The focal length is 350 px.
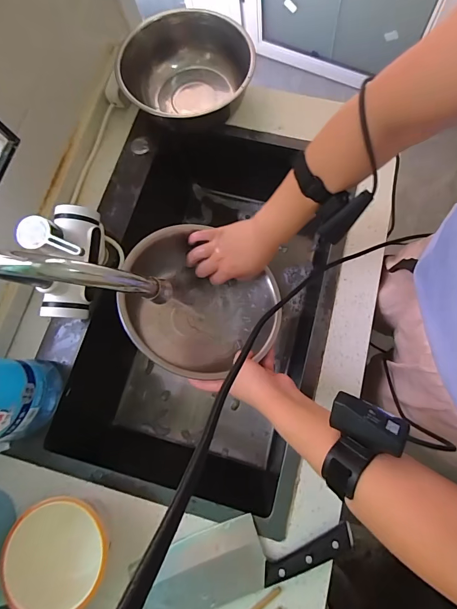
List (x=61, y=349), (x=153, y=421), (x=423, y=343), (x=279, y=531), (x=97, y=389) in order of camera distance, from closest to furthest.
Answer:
(x=423, y=343)
(x=279, y=531)
(x=61, y=349)
(x=153, y=421)
(x=97, y=389)

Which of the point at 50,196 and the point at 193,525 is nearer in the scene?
the point at 193,525

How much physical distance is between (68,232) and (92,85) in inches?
13.68

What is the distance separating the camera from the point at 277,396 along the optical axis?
401 millimetres

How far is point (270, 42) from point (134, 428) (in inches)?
62.77

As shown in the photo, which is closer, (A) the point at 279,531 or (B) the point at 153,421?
(A) the point at 279,531

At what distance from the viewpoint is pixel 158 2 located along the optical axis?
1544mm

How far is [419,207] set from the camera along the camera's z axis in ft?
4.303

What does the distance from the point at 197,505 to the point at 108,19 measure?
0.851 metres

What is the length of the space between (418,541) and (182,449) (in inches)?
20.41

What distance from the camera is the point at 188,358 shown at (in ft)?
1.817

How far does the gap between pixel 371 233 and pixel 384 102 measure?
0.321 m

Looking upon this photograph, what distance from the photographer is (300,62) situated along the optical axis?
4.749 feet

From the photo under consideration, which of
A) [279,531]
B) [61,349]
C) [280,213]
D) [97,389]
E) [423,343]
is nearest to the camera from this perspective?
[423,343]

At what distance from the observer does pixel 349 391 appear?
532 millimetres

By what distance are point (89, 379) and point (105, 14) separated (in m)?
0.742

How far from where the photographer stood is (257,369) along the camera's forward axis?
0.435m

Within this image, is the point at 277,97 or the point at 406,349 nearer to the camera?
the point at 406,349

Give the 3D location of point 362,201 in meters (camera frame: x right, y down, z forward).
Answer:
(0.153, -0.118, 0.382)

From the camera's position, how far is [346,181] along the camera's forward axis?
37.7 cm

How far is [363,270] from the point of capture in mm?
572

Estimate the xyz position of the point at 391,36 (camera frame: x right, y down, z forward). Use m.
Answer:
(0.604, -0.996, 1.186)

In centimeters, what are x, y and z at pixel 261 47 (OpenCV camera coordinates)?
(15.3, -115.1, 148.7)
